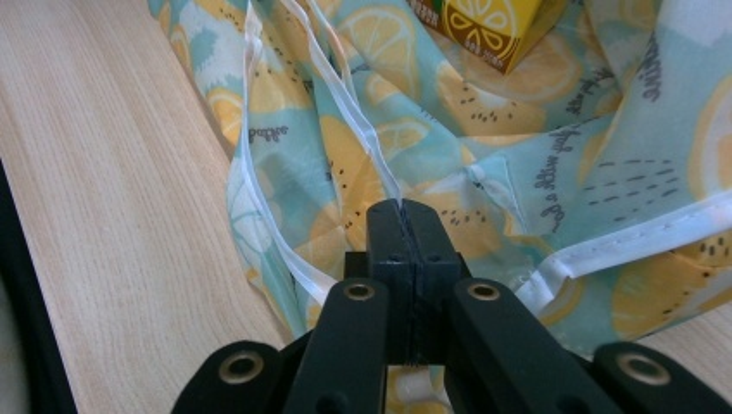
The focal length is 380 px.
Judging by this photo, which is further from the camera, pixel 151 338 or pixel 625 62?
pixel 625 62

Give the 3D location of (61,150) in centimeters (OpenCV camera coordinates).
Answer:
(-12.6, -2.3, 15.4)

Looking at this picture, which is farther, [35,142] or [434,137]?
[35,142]

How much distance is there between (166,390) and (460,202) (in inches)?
4.36

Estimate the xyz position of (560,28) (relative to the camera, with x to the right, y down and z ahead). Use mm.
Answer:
(91, -84, 175)

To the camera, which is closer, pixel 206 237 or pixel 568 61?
pixel 206 237

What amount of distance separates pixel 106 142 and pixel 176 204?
46 millimetres

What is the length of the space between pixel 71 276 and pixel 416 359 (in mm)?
126

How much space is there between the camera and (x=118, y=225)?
140 millimetres

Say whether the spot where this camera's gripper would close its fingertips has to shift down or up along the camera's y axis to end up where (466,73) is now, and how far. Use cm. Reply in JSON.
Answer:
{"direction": "up", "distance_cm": 6.6}

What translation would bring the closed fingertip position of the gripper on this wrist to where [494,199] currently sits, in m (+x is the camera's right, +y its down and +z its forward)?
(0.033, -0.009, 0.009)

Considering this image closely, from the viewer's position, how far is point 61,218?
142 mm

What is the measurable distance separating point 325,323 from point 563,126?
13.0 centimetres

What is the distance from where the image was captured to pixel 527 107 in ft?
0.516

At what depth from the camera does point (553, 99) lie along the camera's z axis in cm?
15.9

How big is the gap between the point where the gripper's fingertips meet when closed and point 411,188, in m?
0.022

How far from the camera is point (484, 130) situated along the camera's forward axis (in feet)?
0.501

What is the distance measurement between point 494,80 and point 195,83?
0.430 ft

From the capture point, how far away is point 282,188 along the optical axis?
12.5cm

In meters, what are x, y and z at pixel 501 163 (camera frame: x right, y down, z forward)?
(0.047, -0.015, 0.131)

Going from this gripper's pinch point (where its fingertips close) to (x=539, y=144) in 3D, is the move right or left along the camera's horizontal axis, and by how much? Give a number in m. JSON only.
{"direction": "right", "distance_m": 0.055}

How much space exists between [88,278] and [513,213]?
0.485ft

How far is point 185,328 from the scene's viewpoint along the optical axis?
125mm

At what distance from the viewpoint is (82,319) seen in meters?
0.126

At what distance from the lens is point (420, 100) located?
6.35 inches
